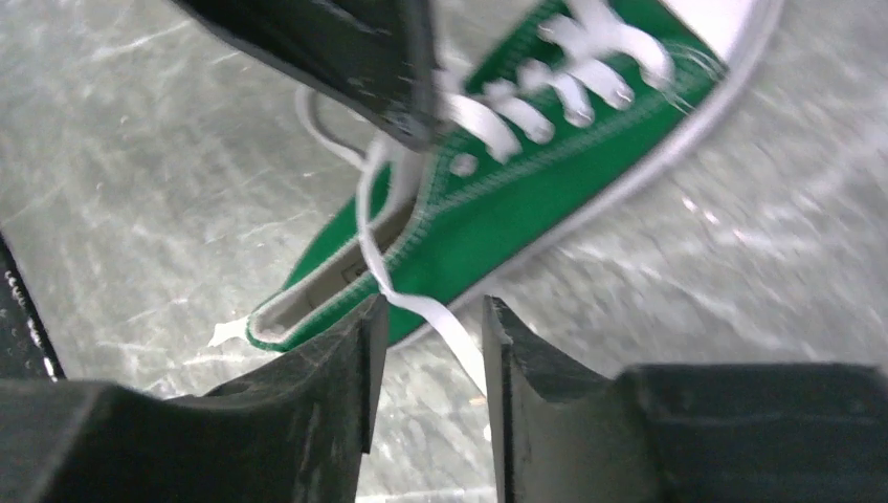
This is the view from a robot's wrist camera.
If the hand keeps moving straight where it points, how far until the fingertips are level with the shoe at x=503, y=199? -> Still 5.4 cm.
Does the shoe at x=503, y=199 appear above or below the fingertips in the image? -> The shoe at x=503, y=199 appears above the fingertips in the image.
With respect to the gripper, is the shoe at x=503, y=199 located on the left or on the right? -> I'd say right.
